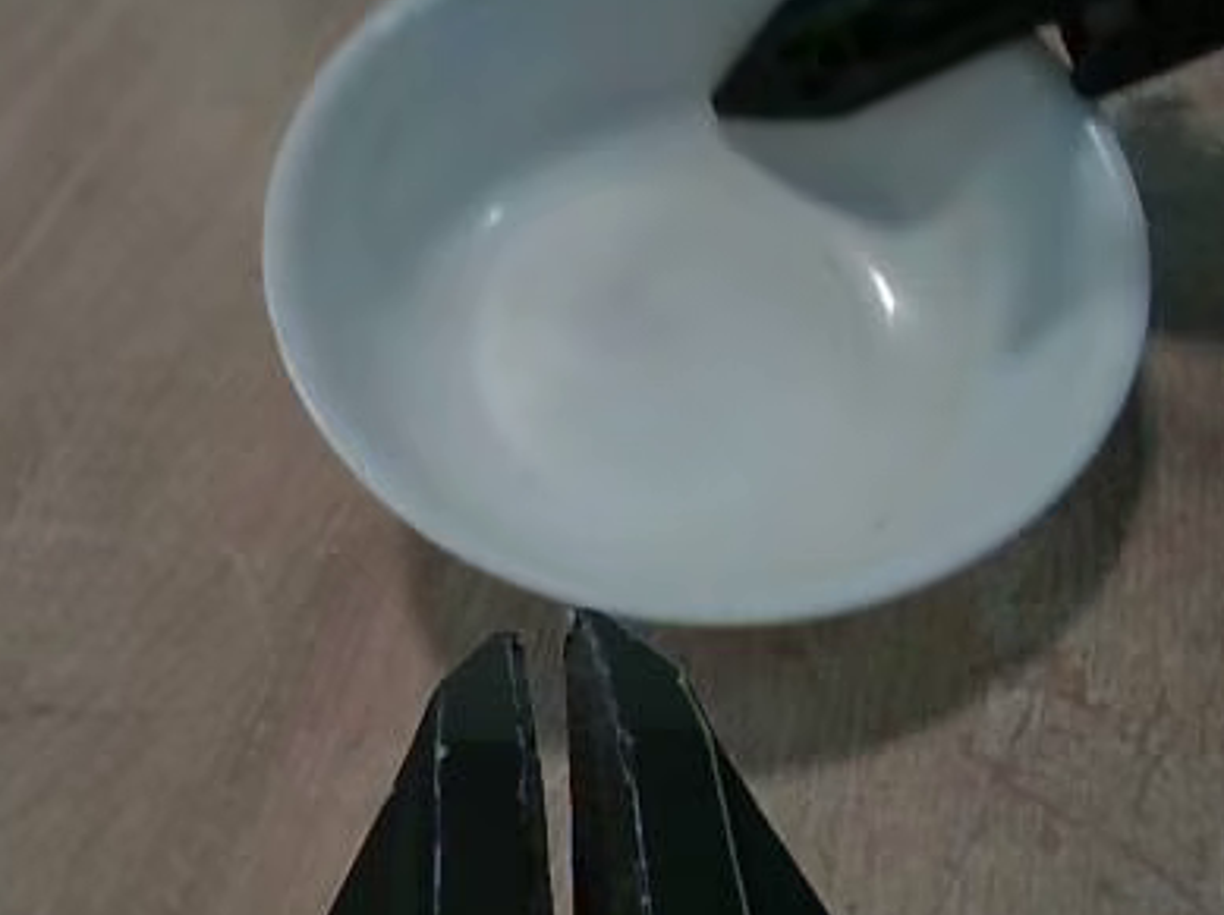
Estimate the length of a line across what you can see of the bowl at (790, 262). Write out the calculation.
Real span ≈ 14.2 cm
Edge pixels: (265, 262), (1146, 262)
Apparent span = 1146 − 265 = 881 px
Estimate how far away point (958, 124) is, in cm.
23.3
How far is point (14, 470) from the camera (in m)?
0.303
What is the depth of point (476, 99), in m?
0.256
